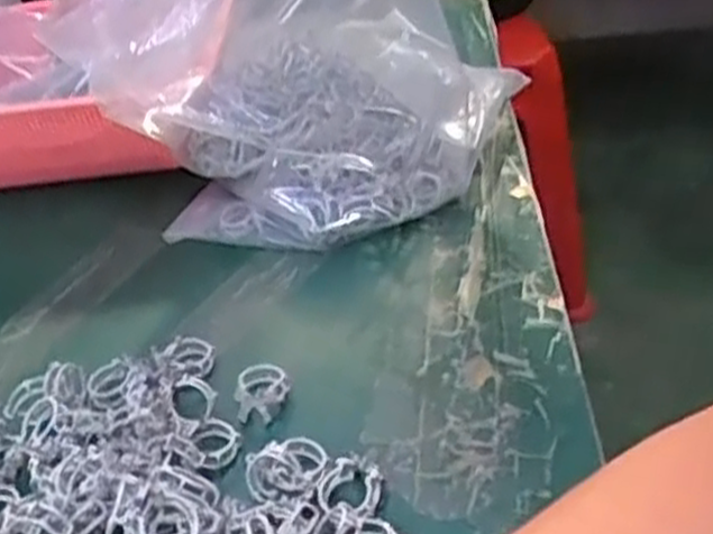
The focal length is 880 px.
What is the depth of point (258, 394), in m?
0.436
